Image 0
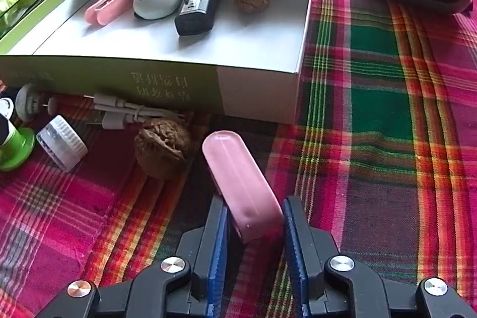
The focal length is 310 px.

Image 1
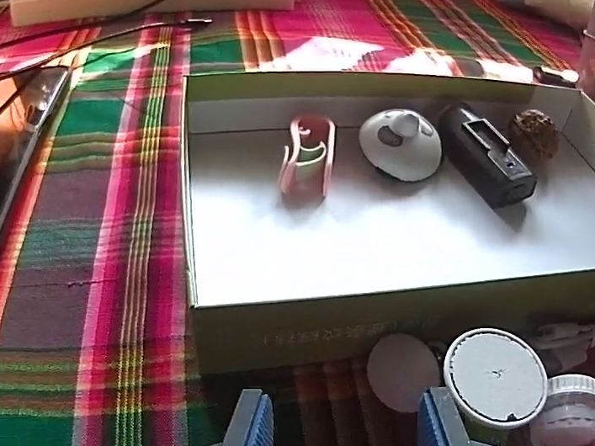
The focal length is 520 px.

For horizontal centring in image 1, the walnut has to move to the left.
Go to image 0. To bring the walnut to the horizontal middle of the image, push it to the right.
